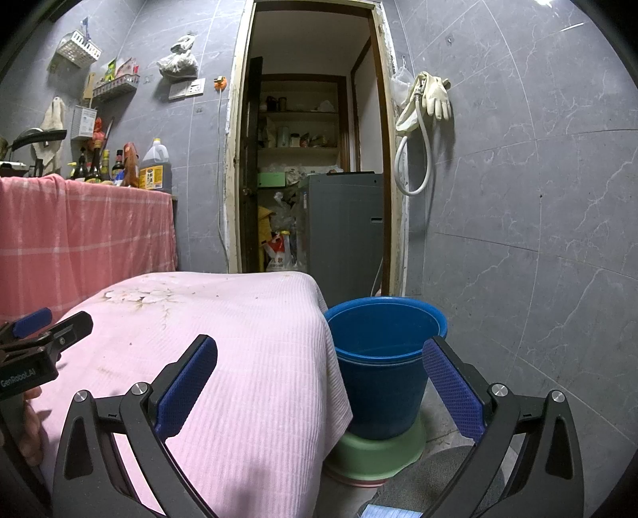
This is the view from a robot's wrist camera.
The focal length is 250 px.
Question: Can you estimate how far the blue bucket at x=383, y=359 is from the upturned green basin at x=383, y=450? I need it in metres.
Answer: 0.294 m

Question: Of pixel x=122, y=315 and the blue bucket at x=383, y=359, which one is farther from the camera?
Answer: the blue bucket at x=383, y=359

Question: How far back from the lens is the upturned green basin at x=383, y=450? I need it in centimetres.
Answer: 42.8 cm

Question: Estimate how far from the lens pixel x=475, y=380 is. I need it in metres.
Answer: 0.068 m

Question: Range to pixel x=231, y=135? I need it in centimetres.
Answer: 85.4 cm

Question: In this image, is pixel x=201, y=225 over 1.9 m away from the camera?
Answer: no

